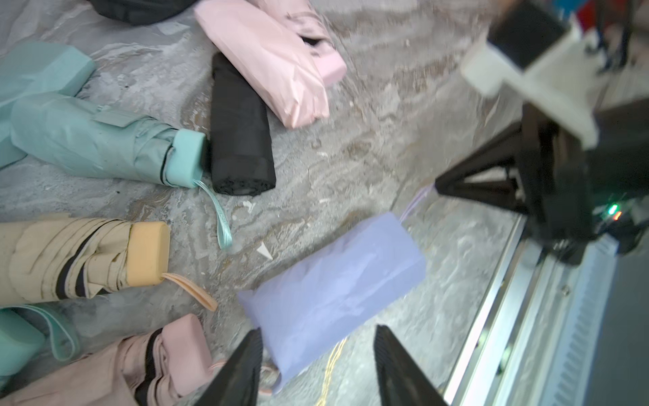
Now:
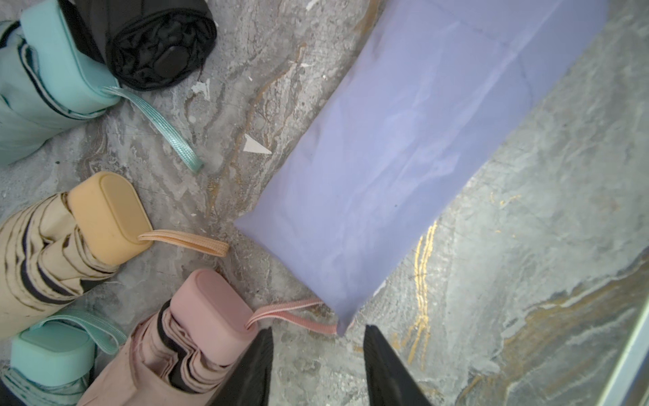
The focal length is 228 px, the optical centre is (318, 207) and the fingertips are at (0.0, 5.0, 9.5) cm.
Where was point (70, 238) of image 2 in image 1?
[119, 256]
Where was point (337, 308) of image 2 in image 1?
[283, 372]
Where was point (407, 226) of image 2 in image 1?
[332, 335]
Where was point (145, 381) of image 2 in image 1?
[116, 387]
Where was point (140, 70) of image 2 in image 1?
[226, 188]
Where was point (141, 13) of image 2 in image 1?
[249, 175]
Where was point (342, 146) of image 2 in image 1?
[316, 280]
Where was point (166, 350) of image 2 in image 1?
[142, 368]
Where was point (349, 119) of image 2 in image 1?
[324, 270]
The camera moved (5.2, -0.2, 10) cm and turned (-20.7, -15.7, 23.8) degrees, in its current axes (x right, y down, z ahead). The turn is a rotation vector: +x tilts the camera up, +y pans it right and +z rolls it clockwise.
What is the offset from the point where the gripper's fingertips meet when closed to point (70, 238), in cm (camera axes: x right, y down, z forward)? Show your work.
Same point in image 1: (119, 256)
Lens distortion: small
With the camera's turn undone = (119, 256) rotated by (20.7, 15.7, -23.8) degrees = (229, 223)
Parallax in x = 229 - 70 = 159 px
Pixels from centre = 229 - 318 = -89 px
Depth = (focal length × move right - pixels from centre × move ahead) / parallax = (228 × 5.2 - (-89) × 10) / 159 = (1185.6 - (-890)) / 159 = 2075.6 / 159 = 13.1 cm
Right of the camera ≈ -14.3 cm
Down from the camera ≈ 1.6 cm
From the fingertips = (right, down, depth) - fingertips = (-14.3, 1.6, 13.1) - (0.0, 5.0, 9.5) = (-14.3, -3.4, 3.6) cm
Between the fingers? no
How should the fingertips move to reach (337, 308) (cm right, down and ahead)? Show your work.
Same point in image 1: (283, 372)
Lens distortion: small, but non-square pixels can throw off triangulation
Depth ≈ 10.9 cm
Right of the camera ≈ 0.9 cm
Down from the camera ≈ 4.5 cm
From the fingertips = (right, down, depth) - fingertips = (0.9, 4.5, 10.9) - (0.0, 5.0, 9.5) = (0.9, -0.5, 1.4) cm
Between the fingers? maybe
